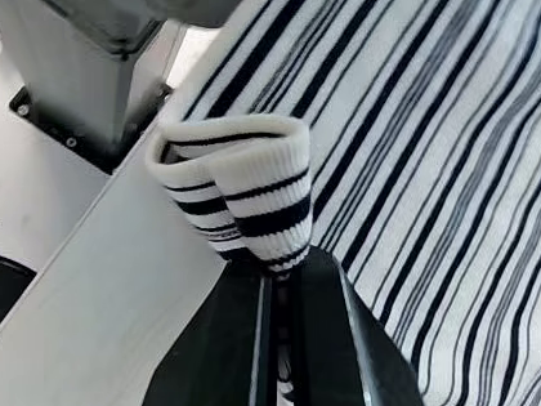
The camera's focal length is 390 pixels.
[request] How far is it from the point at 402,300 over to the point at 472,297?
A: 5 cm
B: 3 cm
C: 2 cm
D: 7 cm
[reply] B
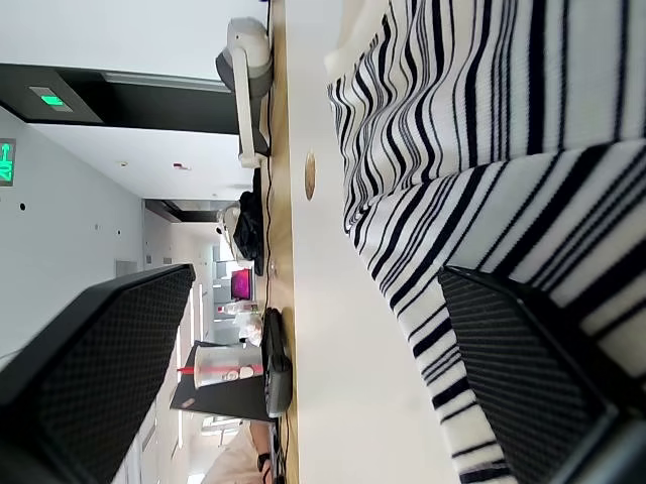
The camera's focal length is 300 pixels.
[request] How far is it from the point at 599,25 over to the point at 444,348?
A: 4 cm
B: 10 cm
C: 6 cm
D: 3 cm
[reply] B
